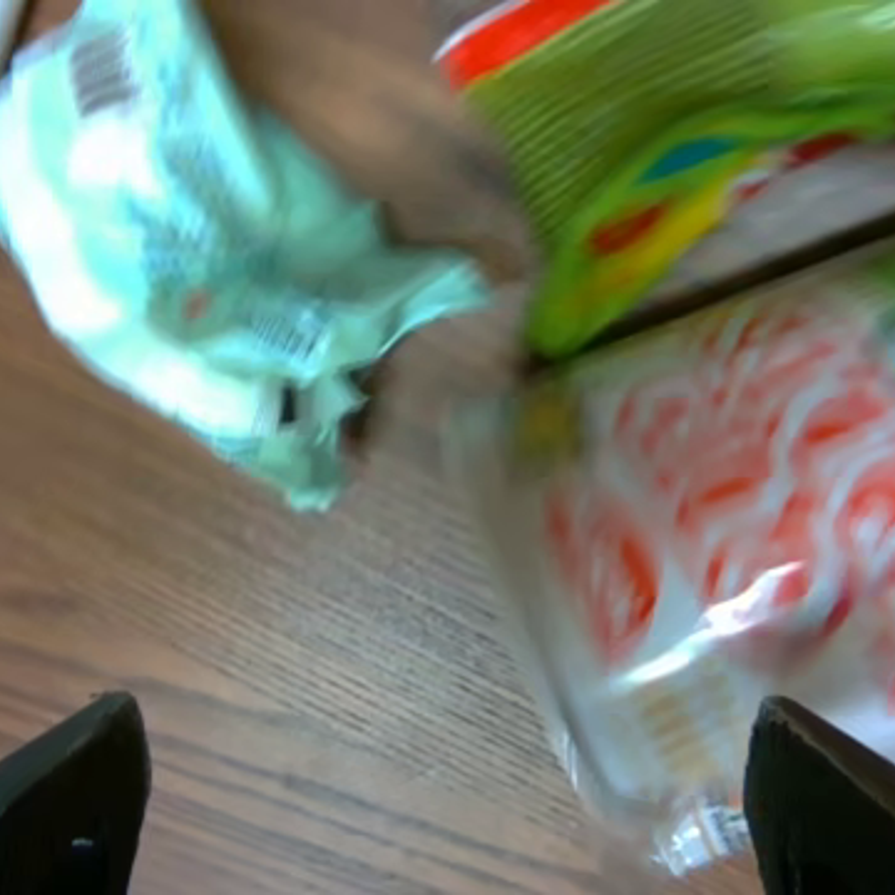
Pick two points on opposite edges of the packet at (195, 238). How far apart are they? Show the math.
Actual size ≈ 9.5 cm
Endpoints: (13, 68), (357, 388)
Size in pixels = sqrt((357 - 13)^2 + (388 - 68)^2) = 470 px
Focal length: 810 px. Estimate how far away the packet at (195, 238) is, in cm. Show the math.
Depth = focal length * actual size / size in pixels = 810 * 9.5 / 470 = 16.4 cm
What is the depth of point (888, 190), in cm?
16.2
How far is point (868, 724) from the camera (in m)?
0.127
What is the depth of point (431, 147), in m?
0.179
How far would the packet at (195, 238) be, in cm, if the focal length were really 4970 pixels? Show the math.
Depth = focal length * actual size / size in pixels = 4970 * 9.5 / 470 = 100.5 cm
